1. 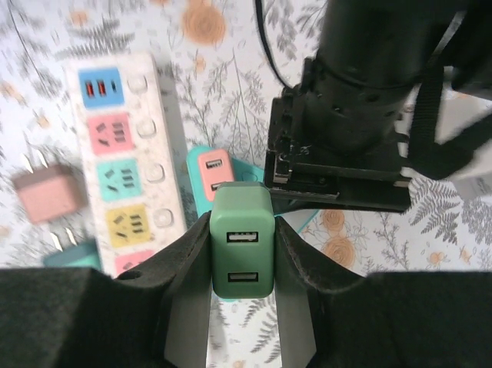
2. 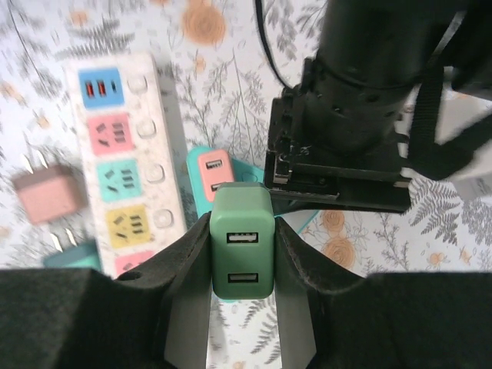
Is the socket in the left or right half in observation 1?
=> Left
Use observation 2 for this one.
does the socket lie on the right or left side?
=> Left
